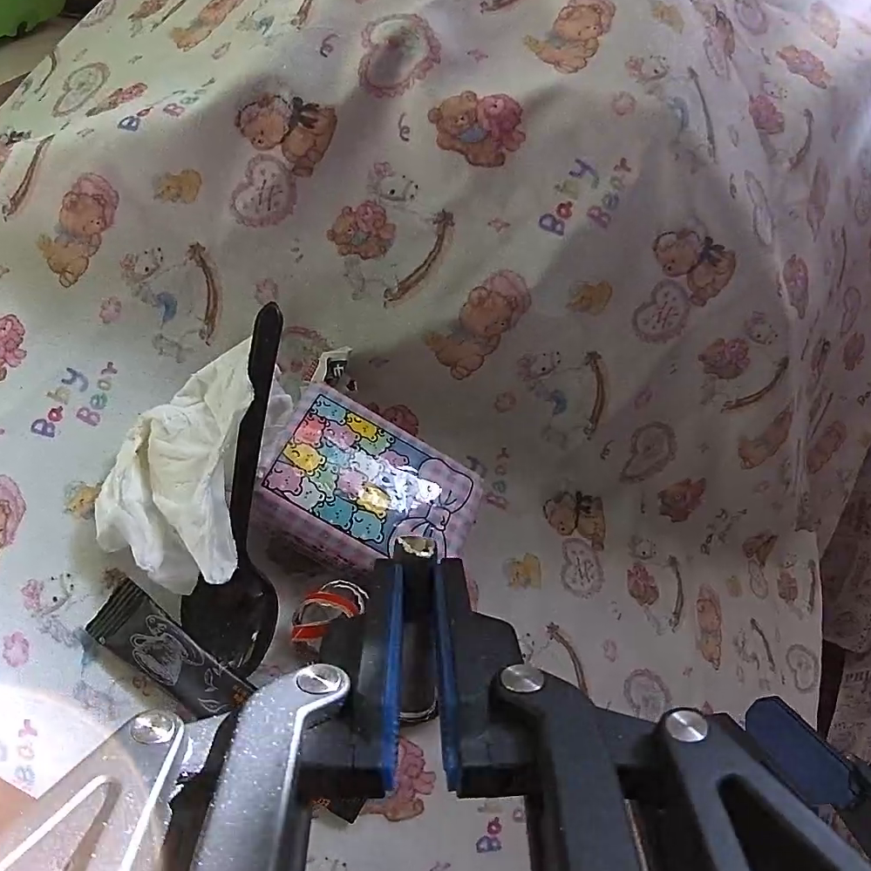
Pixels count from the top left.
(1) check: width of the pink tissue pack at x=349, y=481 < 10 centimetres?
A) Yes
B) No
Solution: A
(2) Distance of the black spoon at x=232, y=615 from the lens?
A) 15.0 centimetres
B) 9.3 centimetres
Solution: A
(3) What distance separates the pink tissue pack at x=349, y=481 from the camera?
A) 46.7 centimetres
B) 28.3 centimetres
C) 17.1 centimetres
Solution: C
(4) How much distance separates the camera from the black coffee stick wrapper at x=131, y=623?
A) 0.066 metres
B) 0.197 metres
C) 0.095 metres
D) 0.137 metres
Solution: D
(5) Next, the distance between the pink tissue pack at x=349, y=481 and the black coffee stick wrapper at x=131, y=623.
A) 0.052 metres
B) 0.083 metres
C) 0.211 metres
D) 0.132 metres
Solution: B
